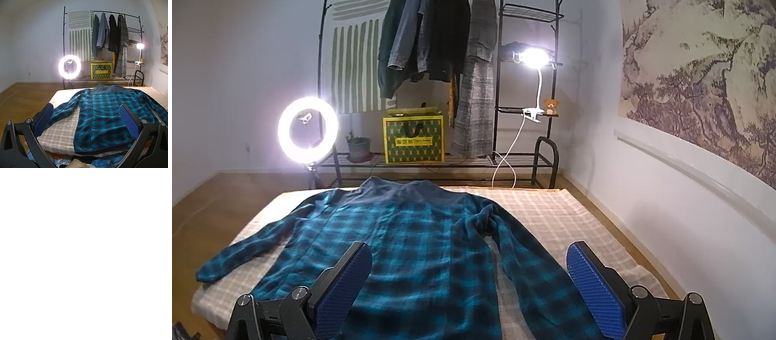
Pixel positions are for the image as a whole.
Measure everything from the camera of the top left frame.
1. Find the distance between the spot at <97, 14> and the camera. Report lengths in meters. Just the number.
0.88
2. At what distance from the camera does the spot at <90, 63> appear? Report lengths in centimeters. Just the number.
132
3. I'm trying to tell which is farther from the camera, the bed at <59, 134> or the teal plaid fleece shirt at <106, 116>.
teal plaid fleece shirt
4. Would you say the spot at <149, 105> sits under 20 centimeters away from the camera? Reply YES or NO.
NO
